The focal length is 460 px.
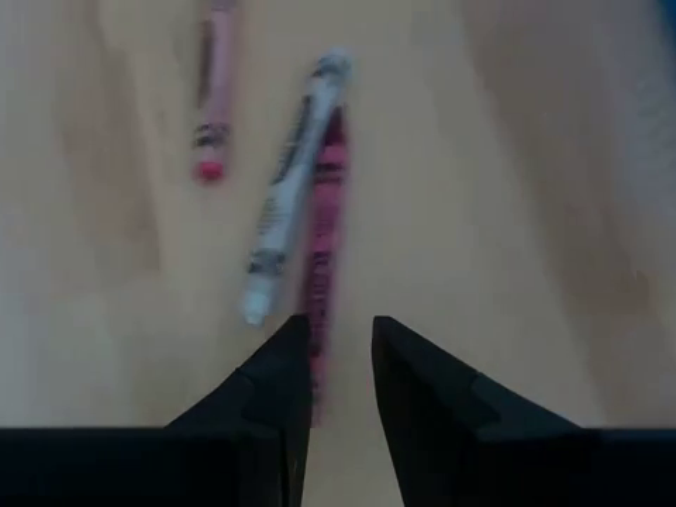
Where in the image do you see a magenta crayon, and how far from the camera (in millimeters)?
[324,247], 131 millimeters

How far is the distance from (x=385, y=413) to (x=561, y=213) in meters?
0.089

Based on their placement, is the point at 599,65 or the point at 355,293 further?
the point at 599,65

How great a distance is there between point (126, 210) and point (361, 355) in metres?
0.080

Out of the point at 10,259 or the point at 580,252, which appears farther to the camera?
the point at 580,252

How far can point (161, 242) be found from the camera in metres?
0.129

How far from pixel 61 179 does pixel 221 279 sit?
0.056 metres

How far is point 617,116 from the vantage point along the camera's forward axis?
0.154 metres

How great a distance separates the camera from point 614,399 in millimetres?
138

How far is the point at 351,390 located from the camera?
0.129 meters

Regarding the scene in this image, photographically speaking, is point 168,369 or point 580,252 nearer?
point 168,369

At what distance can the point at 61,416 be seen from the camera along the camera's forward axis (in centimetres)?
11.8

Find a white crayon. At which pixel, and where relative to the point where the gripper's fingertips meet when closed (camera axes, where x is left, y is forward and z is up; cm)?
(292, 190), offset (1.5, 2.0, 3.7)

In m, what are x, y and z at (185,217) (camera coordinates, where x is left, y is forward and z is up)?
(0.045, 0.131, 0.010)

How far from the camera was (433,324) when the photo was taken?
0.135 metres

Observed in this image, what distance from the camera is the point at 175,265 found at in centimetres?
12.9

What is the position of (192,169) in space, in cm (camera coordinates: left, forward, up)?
(4.4, 13.4, 2.5)

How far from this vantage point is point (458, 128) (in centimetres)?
14.7

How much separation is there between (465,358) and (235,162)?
88 millimetres
